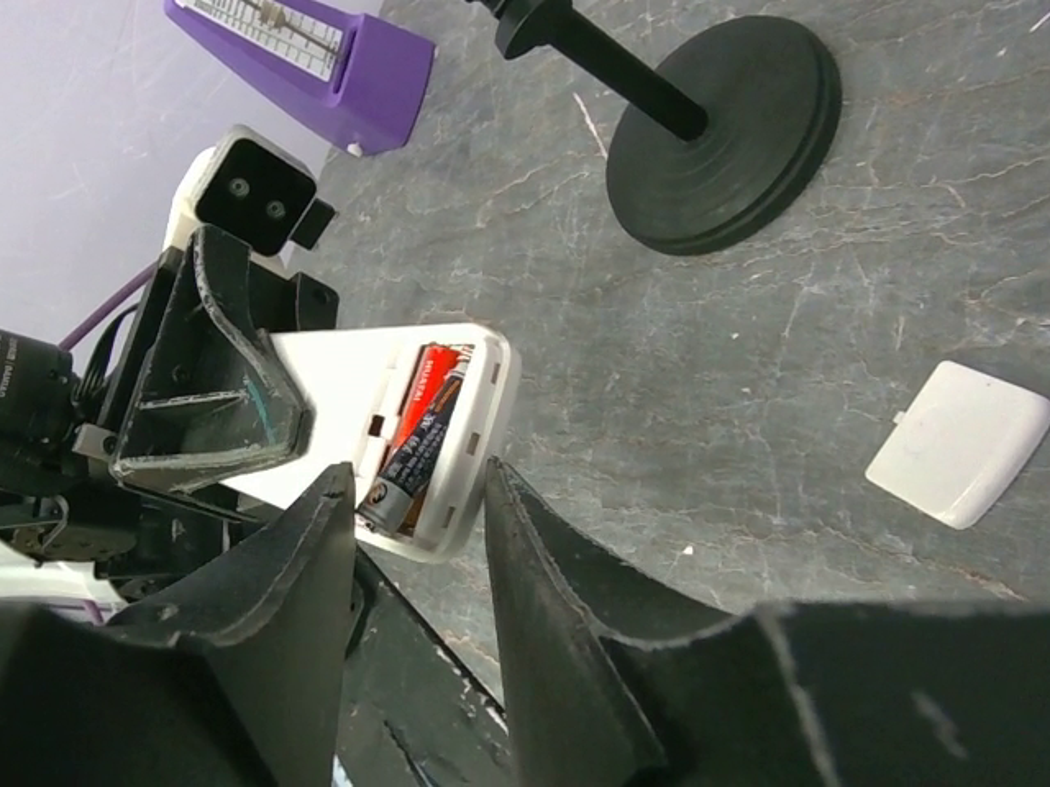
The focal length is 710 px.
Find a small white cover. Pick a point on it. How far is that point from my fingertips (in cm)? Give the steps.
Where the fingertips would meet: pixel (419, 477), depth ≈ 14.9 cm
Small white cover: pixel (958, 445), depth ≈ 23.2 cm
Forward = object depth − fingertip depth = 23.2 − 14.9 = 8.3 cm
Right of the fingertips ≈ 17.8 cm
Down from the fingertips ≈ -0.1 cm
Total distance = √(forward² + right² + down²) = √(8.3² + 17.8² + (-0.1)²) = 19.6 cm
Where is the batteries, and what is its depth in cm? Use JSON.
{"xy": [419, 433], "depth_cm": 15.8}
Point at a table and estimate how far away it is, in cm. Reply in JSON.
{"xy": [785, 377], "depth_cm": 29.0}
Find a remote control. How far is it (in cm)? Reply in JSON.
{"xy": [366, 386], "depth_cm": 18.1}
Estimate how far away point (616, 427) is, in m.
0.35
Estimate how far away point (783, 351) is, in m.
0.29
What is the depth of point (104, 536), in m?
0.36
